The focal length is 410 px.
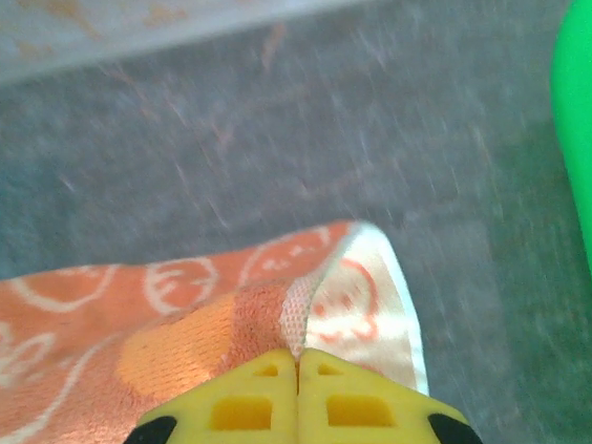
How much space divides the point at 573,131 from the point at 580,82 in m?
0.02

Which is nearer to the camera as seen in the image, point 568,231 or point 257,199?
point 568,231

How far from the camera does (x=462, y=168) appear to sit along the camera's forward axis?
0.24 m

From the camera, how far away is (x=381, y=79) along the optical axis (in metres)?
0.26

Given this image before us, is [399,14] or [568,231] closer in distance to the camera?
[568,231]

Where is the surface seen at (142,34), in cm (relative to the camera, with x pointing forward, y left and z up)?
(33.6, 12.7, 15.6)

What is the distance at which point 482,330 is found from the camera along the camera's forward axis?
0.22 m

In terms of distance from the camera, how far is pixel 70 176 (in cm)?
32.5

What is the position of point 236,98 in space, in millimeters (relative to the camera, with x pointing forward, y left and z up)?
(292, 42, 89)

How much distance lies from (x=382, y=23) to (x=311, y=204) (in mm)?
130

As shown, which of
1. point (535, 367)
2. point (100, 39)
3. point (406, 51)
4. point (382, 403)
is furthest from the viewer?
point (100, 39)

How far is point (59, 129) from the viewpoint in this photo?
0.34 m

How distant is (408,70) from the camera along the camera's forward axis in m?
0.26

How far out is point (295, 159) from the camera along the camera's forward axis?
0.888ft

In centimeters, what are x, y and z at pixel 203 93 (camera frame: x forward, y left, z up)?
(30.1, 6.9, 9.5)

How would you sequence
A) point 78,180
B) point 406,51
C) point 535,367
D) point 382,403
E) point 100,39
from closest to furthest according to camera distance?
1. point 382,403
2. point 535,367
3. point 406,51
4. point 78,180
5. point 100,39

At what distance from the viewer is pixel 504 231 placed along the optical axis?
226mm

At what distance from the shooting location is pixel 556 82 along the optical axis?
143 mm

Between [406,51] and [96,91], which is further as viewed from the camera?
[96,91]

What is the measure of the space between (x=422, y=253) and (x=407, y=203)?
31 mm

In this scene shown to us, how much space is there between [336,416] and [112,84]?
33.4cm

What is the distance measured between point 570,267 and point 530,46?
13.0cm

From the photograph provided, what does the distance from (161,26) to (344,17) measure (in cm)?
15.4
